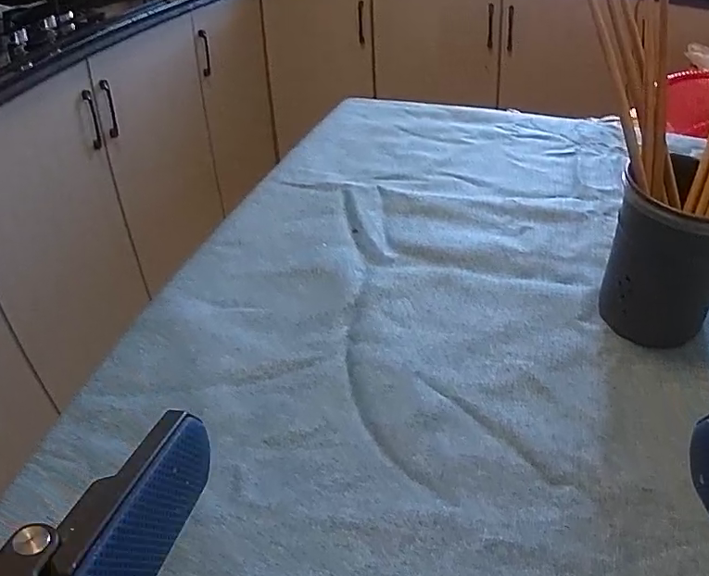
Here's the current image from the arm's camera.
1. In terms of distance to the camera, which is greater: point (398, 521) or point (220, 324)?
Point (220, 324)
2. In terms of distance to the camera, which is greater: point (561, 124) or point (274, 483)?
Point (561, 124)
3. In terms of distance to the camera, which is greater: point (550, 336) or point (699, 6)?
Point (699, 6)
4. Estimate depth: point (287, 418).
12.1 inches
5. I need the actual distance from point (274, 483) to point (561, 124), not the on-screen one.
20.0 inches
